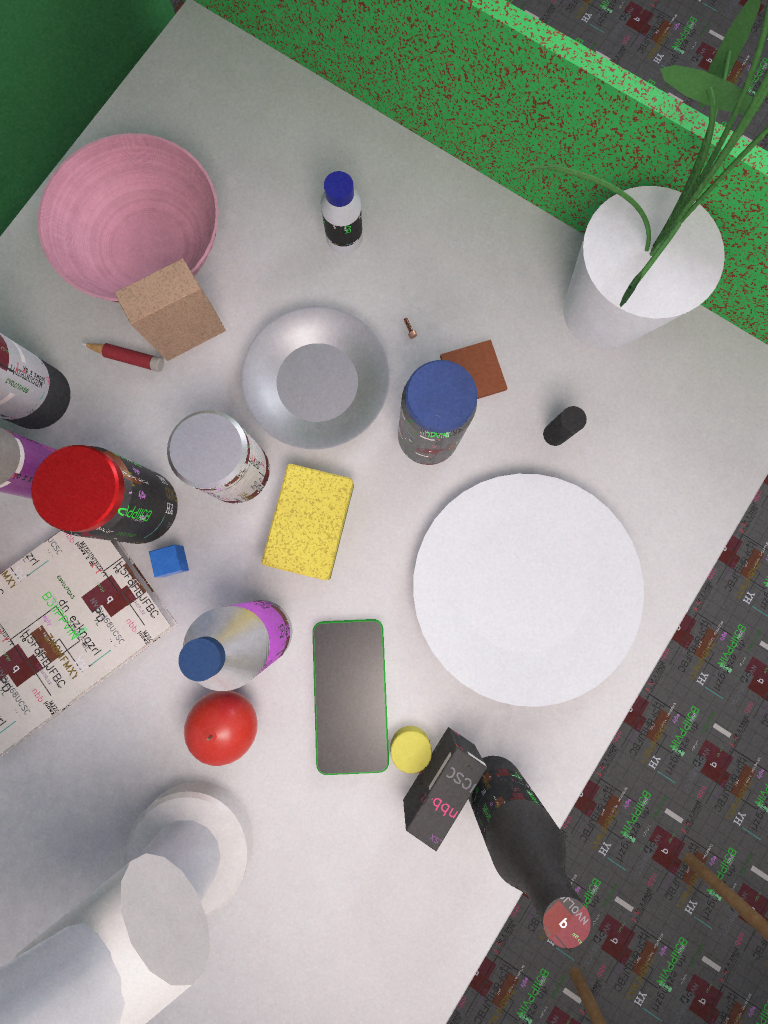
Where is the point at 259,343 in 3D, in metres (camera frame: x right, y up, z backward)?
(-0.138, 0.186, -0.615)

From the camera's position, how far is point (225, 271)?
64.5 cm

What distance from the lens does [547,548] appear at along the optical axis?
60.4 centimetres

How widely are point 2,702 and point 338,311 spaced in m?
0.540

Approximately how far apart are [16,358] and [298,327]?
27.9 centimetres

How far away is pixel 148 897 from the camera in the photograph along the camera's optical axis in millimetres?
392

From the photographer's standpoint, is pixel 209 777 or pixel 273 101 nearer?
pixel 209 777

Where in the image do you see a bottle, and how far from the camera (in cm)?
[234, 644], 42.9 cm

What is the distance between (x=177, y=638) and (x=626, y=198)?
1.949 feet

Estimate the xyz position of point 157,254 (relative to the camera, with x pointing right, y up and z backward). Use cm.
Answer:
(-26.2, 29.7, -64.3)

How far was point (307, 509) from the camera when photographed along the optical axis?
1.910 feet

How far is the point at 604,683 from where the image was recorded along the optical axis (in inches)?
23.31

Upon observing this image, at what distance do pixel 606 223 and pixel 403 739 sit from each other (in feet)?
1.768

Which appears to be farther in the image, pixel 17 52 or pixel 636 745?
pixel 636 745

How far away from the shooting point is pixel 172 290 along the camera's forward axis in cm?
54.2

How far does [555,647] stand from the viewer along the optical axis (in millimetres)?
592

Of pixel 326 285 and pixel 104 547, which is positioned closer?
pixel 104 547

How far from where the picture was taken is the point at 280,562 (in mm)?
576
